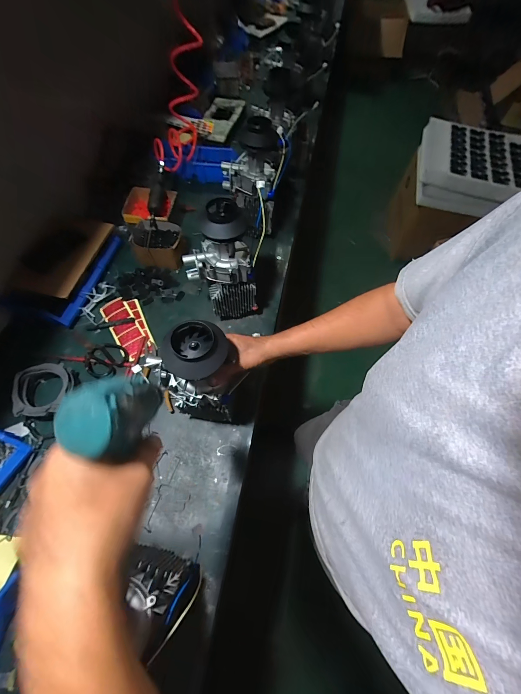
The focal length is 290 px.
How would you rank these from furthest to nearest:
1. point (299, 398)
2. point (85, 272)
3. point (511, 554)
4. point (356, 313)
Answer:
point (299, 398)
point (85, 272)
point (356, 313)
point (511, 554)

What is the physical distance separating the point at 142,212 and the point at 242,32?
1.771 meters

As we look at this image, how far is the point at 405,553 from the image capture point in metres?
0.200

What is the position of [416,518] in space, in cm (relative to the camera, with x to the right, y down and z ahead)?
(10.8, 11.9, 19.9)

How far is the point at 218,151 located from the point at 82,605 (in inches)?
53.46

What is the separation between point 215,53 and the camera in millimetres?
1471

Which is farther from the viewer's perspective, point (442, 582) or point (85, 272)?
point (85, 272)

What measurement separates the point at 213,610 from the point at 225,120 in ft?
5.658

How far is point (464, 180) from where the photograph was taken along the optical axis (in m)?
1.416

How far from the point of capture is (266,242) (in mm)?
1003

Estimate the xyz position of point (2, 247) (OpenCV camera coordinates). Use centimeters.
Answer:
(-92.0, -35.5, 102.3)

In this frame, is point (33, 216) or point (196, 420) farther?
point (33, 216)

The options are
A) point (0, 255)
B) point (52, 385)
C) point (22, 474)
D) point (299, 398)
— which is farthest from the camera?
point (299, 398)

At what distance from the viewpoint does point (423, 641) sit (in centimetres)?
17.9

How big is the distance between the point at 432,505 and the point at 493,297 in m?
0.150

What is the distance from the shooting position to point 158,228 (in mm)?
932

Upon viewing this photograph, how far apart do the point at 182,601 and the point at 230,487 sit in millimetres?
246

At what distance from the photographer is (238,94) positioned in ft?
4.815

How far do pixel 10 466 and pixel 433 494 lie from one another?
813mm

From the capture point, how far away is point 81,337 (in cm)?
81.1

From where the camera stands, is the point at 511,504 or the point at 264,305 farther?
the point at 264,305

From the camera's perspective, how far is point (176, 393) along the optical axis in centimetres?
54.7

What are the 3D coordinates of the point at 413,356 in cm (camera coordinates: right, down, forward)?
(13.0, 0.8, 24.4)
